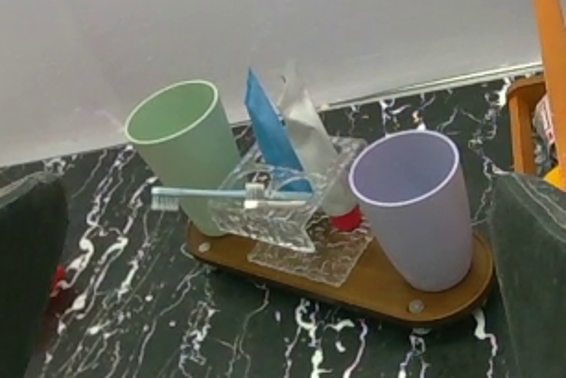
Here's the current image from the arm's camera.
(1) The green cup at x=198, y=163 should sit in the middle of the final image. Adding canvas is not allowed, only trimming: which side, right or left?
Solution: right
(2) Which way, right or left in the camera's view, would the lilac cup at x=408, y=176 move if kicked on the side turned toward the green cup at x=198, y=163?
Solution: right
